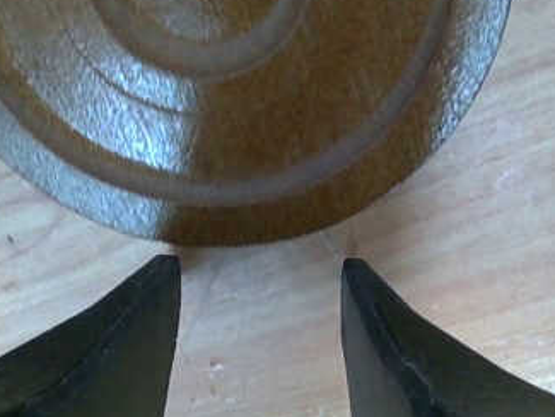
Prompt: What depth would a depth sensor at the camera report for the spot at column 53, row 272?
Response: 15.9cm

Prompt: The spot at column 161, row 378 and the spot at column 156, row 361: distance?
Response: 0.6cm

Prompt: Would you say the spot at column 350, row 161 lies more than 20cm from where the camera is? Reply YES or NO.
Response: NO

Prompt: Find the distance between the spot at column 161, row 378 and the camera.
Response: 13.0cm

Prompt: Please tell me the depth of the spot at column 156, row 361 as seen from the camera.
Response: 12.6cm

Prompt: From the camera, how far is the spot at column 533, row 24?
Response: 12.3cm

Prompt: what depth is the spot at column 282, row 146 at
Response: 12.9cm

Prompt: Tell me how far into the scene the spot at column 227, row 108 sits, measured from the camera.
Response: 12.7cm

